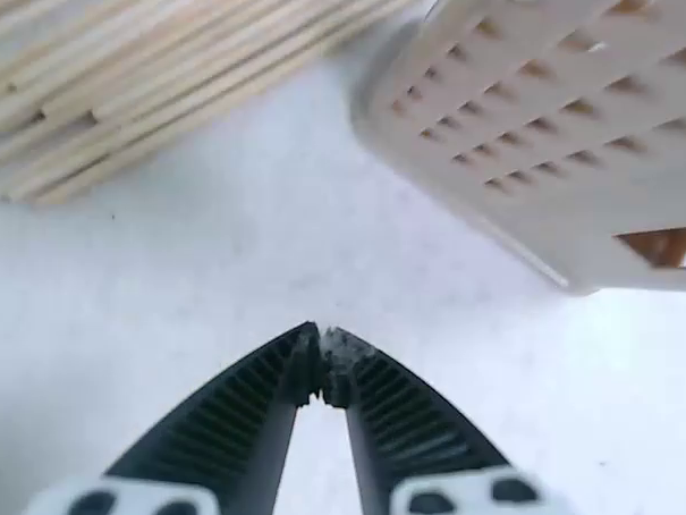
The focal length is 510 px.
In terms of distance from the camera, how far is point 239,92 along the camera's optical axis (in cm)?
21.7

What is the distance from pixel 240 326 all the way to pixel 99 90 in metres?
0.10

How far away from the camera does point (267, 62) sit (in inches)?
8.75

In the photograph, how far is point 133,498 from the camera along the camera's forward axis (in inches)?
2.88

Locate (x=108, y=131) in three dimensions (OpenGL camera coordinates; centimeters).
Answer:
(-8.8, 4.8, -19.5)

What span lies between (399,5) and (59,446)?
23.6 centimetres

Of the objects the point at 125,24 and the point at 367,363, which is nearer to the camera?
the point at 367,363

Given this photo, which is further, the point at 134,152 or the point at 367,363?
the point at 134,152

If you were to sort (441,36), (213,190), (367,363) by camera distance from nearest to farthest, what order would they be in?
1. (367,363)
2. (441,36)
3. (213,190)

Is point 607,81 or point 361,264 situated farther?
point 361,264

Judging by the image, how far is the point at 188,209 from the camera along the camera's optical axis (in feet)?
0.68

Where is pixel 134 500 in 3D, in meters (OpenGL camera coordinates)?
(-0.029, -0.034, -0.073)

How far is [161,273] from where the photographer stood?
0.20 m

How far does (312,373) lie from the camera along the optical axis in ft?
0.42

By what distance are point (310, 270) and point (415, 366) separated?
6.3cm

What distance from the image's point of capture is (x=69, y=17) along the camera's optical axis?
199mm

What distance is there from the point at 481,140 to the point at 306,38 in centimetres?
9.7

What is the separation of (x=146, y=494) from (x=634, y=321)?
0.26 metres

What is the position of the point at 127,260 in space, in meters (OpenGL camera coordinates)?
(-0.082, -0.001, -0.197)

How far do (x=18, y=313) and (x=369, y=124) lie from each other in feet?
0.52

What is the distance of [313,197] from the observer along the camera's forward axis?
8.72 inches

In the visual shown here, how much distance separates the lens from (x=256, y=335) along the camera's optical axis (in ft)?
0.68

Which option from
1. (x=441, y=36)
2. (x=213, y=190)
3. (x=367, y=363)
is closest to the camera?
(x=367, y=363)
